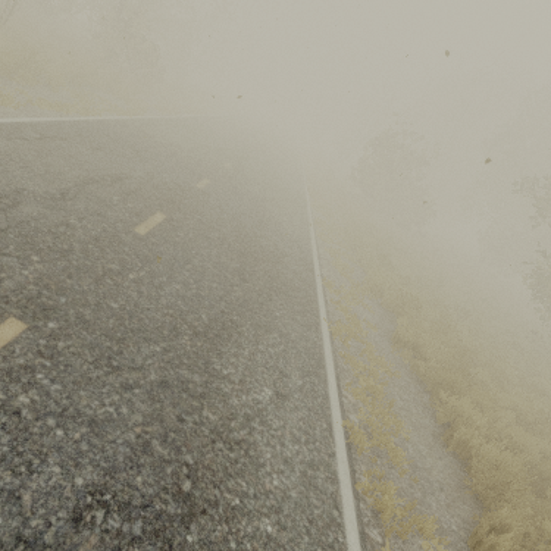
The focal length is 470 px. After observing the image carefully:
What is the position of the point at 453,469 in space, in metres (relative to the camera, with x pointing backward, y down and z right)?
(-7.10, 2.84, 2.54)

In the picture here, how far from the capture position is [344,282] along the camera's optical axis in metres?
13.1

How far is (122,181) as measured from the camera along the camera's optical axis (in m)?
9.11

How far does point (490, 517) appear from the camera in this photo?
6.00m

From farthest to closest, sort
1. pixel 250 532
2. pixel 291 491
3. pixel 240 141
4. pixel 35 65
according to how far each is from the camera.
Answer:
1. pixel 240 141
2. pixel 35 65
3. pixel 291 491
4. pixel 250 532

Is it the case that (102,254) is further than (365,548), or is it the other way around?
(102,254)

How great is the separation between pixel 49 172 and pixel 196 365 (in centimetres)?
460

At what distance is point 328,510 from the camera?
14.5 feet

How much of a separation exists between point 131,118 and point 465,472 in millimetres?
14229

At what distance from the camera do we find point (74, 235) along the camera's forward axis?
5997 millimetres

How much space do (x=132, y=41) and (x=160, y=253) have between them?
66.8 feet

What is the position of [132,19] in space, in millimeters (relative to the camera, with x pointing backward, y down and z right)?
(-23581, -12772, -7251)

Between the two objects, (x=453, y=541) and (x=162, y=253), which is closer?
(x=453, y=541)

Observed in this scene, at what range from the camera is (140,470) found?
340 cm

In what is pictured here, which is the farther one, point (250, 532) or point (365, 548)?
point (365, 548)

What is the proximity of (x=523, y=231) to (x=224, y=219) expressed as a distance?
1373 inches

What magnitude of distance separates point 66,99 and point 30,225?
33.0ft

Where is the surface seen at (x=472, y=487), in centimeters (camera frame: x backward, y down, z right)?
(-686, 299, 272)

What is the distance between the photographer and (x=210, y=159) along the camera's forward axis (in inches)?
651

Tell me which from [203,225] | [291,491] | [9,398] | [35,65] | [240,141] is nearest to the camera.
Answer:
[9,398]

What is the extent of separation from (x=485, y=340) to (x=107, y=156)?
12477 millimetres

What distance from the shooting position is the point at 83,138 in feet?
34.0
